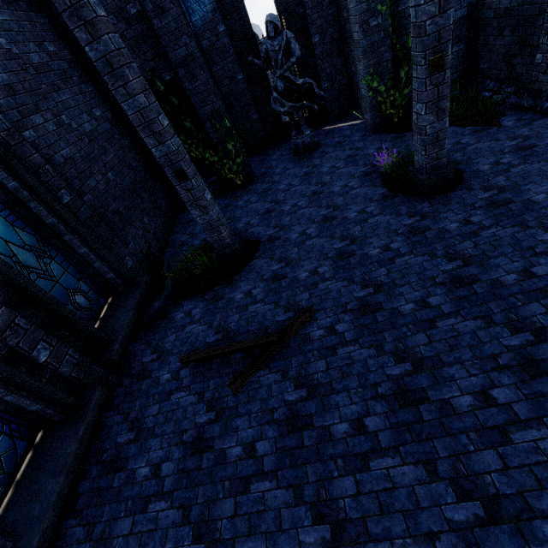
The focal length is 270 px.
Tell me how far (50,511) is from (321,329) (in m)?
4.43

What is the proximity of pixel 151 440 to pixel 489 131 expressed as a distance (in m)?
10.2

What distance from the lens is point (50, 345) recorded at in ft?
14.9

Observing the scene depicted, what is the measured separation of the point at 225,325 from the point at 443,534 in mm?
4193

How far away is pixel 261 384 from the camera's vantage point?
4.37 metres

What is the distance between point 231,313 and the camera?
575cm

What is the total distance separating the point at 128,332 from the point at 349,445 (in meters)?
4.78

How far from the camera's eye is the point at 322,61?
34.4ft

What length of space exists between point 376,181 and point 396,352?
5.04 meters

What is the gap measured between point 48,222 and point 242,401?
5.08m

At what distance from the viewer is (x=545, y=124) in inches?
252

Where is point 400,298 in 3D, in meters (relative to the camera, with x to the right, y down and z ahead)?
(2.10, 0.40, 4.55)

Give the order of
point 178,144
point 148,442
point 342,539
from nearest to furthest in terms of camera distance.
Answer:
point 342,539, point 148,442, point 178,144

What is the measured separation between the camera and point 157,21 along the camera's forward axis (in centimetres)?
727

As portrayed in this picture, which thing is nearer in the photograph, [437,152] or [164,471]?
[164,471]

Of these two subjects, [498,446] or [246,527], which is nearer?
[498,446]

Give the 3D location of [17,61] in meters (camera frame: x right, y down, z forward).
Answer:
(-5.44, -4.52, 5.82)

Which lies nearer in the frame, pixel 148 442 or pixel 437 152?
pixel 148 442

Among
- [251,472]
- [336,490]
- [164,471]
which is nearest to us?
[336,490]

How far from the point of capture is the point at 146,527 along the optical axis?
11.6ft

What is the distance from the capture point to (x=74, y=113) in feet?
22.9

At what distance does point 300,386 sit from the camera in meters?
4.11

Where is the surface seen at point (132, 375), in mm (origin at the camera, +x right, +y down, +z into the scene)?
(-2865, 2051, 5539)
